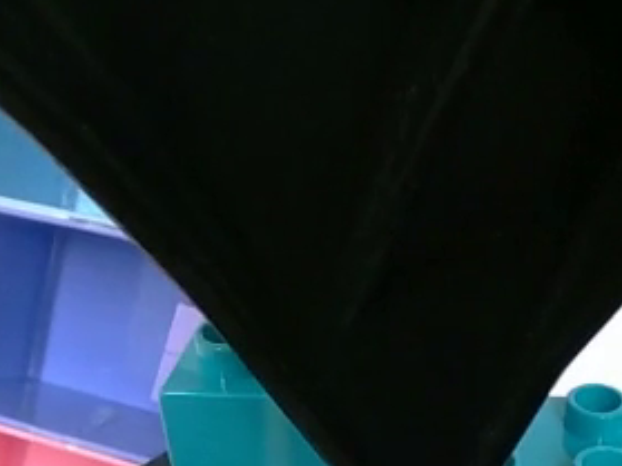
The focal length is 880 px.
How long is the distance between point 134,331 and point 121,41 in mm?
319

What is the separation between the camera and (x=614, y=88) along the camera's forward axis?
0.071m

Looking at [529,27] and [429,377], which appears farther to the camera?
[429,377]

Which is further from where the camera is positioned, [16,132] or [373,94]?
[16,132]

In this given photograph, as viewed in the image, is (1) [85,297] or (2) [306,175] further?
(1) [85,297]

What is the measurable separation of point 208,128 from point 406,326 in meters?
0.027

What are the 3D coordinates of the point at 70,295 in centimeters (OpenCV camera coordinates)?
(-10.1, 2.8, 39.5)

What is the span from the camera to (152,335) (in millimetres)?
376

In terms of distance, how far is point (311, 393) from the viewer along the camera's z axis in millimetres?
90

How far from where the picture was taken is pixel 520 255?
3.18 inches

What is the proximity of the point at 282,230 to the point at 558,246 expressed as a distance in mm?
26

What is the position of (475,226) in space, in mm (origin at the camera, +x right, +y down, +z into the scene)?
(15, -1, 79)

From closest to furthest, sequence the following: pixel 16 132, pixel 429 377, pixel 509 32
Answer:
pixel 509 32 → pixel 429 377 → pixel 16 132

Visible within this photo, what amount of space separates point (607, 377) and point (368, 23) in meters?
0.259

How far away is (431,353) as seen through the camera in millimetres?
87

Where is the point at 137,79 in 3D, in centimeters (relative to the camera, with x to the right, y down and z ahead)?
(-1.3, -1.2, 7.3)

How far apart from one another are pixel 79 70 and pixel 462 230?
0.034m

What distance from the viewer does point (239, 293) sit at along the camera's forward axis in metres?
0.082

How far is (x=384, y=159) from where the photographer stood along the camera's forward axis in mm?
76

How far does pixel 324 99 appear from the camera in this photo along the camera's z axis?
0.073 meters

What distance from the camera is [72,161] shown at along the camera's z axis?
7.0 centimetres

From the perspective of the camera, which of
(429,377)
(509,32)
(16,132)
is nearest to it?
(509,32)
